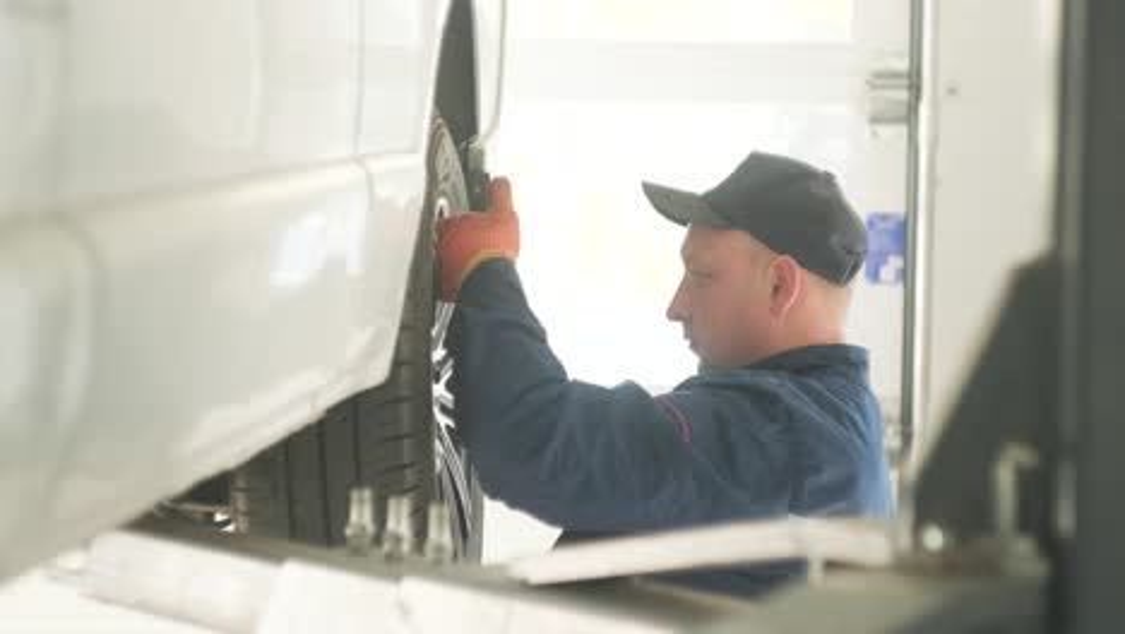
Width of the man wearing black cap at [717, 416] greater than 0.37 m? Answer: yes
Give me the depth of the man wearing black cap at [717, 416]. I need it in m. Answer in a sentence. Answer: The depth of the man wearing black cap at [717, 416] is 3.03 m.
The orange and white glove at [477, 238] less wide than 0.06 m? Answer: no
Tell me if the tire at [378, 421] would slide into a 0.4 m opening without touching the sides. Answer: yes
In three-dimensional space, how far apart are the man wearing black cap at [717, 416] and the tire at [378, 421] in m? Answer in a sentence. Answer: The Euclidean distance from the man wearing black cap at [717, 416] to the tire at [378, 421] measures 0.51 m.
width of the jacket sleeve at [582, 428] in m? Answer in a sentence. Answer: The true width of the jacket sleeve at [582, 428] is 0.19 m.
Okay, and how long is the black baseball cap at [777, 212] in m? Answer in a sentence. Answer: Tip to tip, the black baseball cap at [777, 212] measures about 0.31 m.
